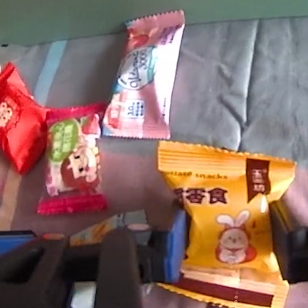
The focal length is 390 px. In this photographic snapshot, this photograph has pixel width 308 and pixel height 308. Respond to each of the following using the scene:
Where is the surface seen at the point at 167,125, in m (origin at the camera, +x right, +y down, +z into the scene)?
(0.007, -0.015, 0.204)

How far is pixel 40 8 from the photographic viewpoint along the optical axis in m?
0.234

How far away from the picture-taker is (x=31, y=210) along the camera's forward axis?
228mm

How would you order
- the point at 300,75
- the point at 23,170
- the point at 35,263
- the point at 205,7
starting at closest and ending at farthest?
the point at 35,263 → the point at 300,75 → the point at 205,7 → the point at 23,170

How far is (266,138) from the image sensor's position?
0.590ft

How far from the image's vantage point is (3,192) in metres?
0.244

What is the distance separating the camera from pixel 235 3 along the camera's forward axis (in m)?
0.196

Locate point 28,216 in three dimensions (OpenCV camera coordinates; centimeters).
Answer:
(-7.8, 3.9, 22.8)

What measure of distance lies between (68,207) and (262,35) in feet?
0.468

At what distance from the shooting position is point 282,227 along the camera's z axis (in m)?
0.108

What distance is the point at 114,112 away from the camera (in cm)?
21.6

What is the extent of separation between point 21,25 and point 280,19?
0.589 ft

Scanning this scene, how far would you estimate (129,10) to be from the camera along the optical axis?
22.1 cm

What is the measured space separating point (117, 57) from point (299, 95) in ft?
0.384

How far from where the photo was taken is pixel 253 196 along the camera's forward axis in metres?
0.134

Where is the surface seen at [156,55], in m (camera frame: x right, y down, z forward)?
(0.001, -0.054, 0.210)

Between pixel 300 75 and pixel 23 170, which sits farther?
pixel 23 170

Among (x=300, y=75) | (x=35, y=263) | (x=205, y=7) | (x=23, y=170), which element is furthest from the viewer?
(x=23, y=170)

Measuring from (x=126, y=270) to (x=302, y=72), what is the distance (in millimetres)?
148

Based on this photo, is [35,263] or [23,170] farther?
[23,170]

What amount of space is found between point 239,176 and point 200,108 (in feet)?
0.242

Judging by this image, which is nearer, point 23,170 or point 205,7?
point 205,7

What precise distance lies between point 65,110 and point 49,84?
0.142 ft
